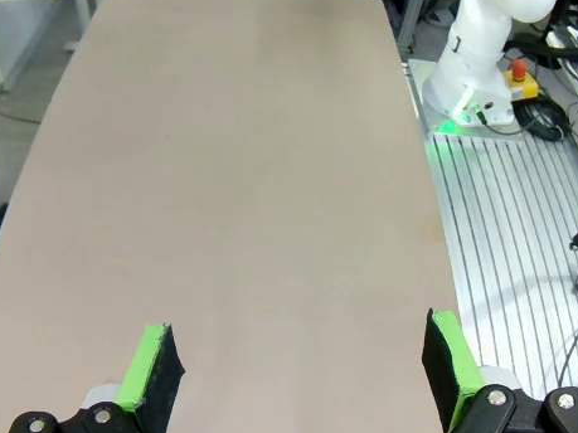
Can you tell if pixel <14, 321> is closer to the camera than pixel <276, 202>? Yep
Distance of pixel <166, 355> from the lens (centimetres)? 12.2 centimeters
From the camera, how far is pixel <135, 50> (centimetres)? 74.7 centimeters
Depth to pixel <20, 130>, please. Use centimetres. 176.4 centimeters
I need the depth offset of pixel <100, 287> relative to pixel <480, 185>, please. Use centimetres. -34.9 centimeters
